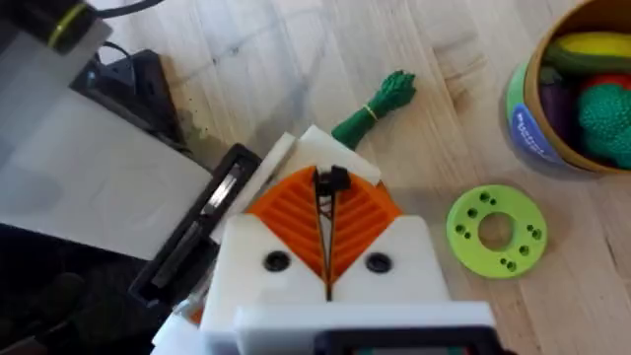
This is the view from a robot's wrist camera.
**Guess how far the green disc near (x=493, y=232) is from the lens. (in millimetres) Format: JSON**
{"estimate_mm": 355}

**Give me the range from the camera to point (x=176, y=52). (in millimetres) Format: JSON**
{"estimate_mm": 418}

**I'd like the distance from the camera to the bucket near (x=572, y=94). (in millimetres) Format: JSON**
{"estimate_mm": 299}

